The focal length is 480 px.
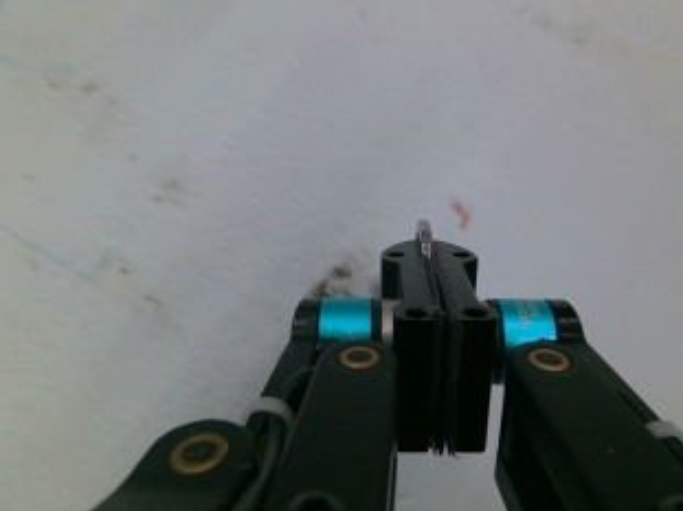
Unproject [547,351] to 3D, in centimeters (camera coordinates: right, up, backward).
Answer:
(3.3, -1.5, -7.3)

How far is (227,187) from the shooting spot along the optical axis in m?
0.18

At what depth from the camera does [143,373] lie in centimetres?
16.2

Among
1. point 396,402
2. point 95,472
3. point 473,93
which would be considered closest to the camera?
point 396,402

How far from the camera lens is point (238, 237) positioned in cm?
17.3

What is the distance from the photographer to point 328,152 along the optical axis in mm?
181

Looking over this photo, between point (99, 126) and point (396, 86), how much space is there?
0.372ft

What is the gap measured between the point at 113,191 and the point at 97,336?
5.2cm

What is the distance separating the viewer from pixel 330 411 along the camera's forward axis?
0.06 meters

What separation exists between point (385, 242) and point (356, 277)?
0.054 ft

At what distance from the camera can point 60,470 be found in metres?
0.15

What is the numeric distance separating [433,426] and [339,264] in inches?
3.61

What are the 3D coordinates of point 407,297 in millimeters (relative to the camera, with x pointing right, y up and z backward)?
(13, -8, -89)

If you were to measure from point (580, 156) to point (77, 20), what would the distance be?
0.20 m

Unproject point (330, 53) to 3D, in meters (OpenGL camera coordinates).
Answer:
(-0.004, 0.081, -0.191)

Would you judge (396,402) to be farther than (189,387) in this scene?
No

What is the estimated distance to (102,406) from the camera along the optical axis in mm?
160

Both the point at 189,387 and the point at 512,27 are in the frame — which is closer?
the point at 189,387

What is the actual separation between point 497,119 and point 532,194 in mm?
33

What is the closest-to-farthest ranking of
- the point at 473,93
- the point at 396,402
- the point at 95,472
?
the point at 396,402
the point at 95,472
the point at 473,93

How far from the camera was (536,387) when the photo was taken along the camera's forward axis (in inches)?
2.56

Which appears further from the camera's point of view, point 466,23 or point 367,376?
point 466,23

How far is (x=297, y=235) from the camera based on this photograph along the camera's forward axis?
17.3 cm
